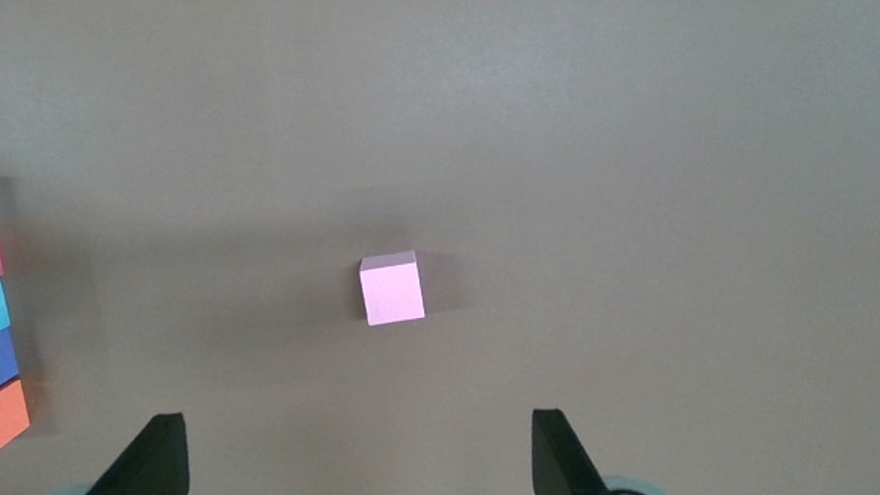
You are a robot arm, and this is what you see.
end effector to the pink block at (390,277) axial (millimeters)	440
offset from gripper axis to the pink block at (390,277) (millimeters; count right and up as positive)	(6, -64)
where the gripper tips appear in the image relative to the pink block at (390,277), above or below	below
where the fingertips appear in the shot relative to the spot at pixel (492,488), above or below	above
